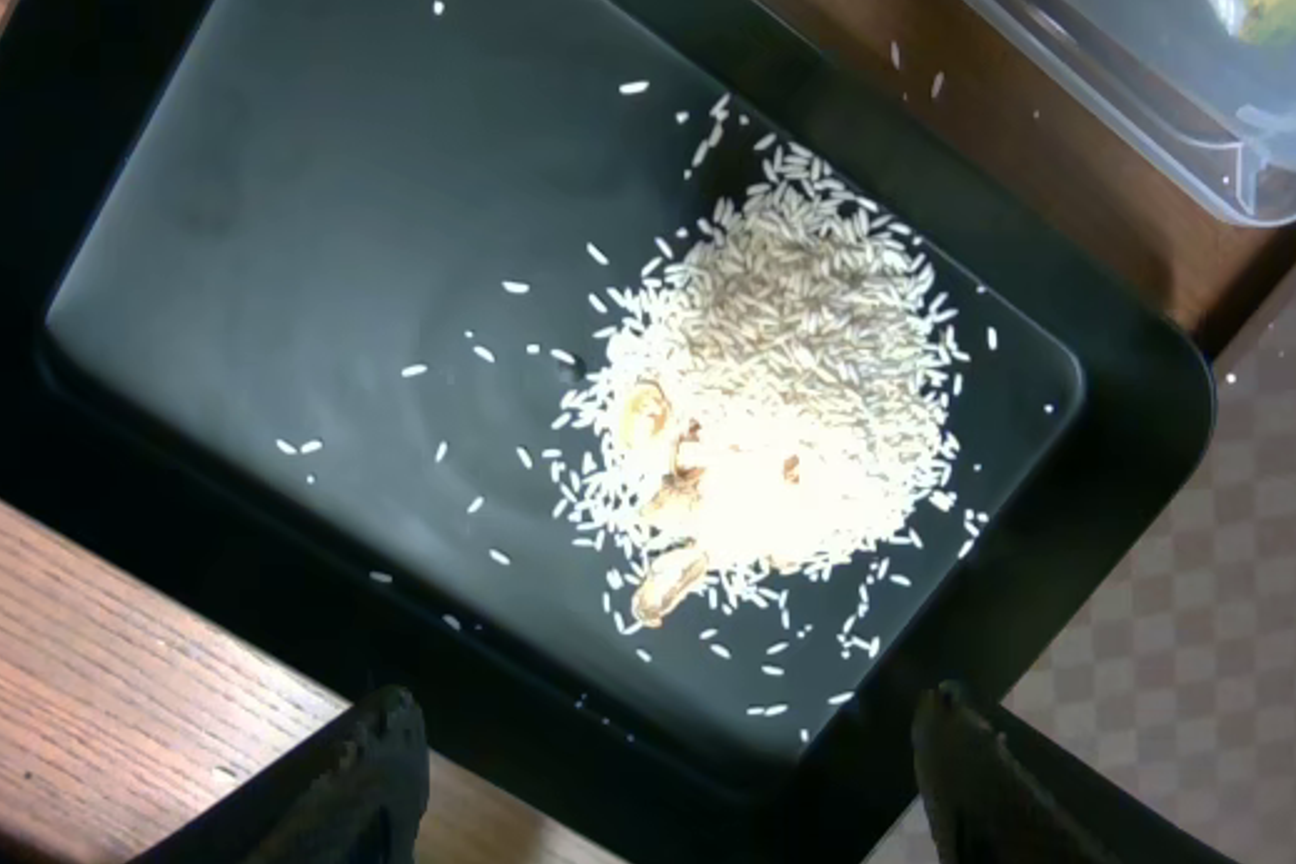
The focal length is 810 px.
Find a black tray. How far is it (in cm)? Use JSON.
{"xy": [113, 413], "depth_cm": 22.0}
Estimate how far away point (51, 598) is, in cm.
23.2
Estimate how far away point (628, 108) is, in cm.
20.6
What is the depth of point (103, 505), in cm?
20.3
